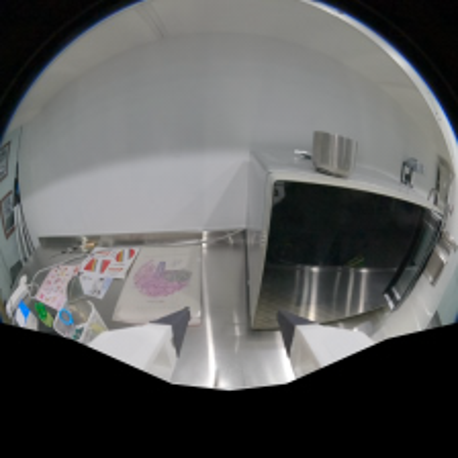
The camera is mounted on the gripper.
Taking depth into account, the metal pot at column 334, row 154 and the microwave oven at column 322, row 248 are 11.5 cm apart.
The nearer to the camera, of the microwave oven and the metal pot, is the metal pot.
